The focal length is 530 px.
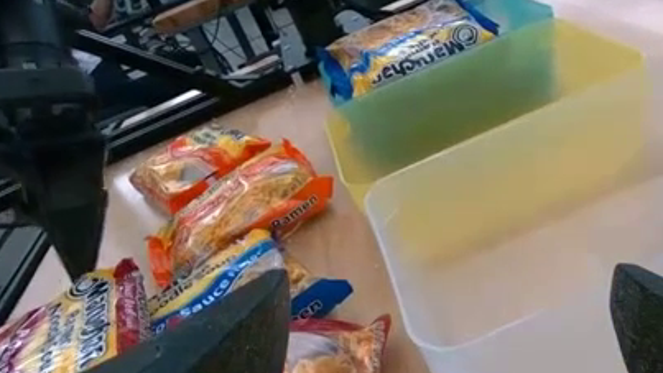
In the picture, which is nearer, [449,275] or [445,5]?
[449,275]

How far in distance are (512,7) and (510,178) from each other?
201mm

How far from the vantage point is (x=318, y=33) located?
0.697 m

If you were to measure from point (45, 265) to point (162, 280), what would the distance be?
220 millimetres

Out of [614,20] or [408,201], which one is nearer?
[408,201]

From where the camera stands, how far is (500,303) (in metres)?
0.263

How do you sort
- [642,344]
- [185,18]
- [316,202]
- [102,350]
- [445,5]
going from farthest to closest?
1. [185,18]
2. [445,5]
3. [316,202]
4. [102,350]
5. [642,344]

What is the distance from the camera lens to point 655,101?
10.76 inches

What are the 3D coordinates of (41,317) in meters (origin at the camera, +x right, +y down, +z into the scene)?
(-0.152, 0.071, 0.302)

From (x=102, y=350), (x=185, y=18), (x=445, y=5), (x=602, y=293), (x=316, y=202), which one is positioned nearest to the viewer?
(x=602, y=293)

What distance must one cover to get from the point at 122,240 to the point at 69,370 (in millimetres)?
294

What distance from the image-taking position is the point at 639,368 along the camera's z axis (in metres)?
0.089

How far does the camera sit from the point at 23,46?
1.176 ft

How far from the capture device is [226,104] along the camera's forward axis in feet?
2.377

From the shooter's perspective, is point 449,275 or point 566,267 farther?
point 449,275

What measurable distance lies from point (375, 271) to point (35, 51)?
25.1cm

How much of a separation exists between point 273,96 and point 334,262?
0.395 m

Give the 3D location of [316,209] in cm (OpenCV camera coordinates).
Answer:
(-1.0, 1.8, 40.9)

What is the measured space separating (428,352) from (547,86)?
286 mm

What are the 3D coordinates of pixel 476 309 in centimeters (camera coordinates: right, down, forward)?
(7.5, 6.4, 26.7)

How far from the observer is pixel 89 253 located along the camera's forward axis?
0.343 metres

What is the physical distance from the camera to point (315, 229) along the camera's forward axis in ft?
1.311

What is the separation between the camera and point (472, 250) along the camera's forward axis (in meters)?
0.304
